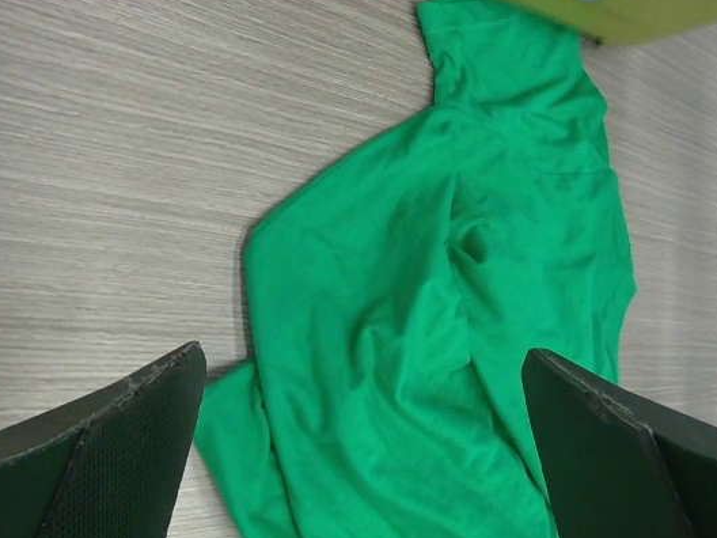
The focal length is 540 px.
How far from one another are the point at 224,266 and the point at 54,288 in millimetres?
85

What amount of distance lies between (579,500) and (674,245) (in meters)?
0.522

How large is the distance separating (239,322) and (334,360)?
6.1 centimetres

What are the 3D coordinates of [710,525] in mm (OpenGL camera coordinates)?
(45, -33, -65)

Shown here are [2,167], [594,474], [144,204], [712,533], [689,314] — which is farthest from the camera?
[689,314]

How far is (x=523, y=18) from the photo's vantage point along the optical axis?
1.406ft

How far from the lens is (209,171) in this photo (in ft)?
1.003

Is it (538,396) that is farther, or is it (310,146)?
(310,146)

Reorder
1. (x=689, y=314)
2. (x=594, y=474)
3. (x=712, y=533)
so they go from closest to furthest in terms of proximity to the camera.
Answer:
1. (x=712, y=533)
2. (x=594, y=474)
3. (x=689, y=314)

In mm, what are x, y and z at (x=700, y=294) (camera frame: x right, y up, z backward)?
(375, -27, -565)

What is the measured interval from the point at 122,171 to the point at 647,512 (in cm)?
27.8

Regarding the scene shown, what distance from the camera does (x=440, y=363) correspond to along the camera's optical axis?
0.362 metres

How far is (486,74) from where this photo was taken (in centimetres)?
40.5

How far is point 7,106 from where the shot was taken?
259 millimetres

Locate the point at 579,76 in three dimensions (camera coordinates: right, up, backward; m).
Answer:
(0.192, 0.167, -0.460)

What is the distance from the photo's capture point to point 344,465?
321mm

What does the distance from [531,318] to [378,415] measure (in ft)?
0.453

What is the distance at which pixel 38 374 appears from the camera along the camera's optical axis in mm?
262

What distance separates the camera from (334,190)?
1.111ft

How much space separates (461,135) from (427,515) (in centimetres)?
26.1

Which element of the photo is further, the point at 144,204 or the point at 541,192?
the point at 541,192

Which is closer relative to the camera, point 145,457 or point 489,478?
point 145,457

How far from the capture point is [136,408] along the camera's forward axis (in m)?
0.104
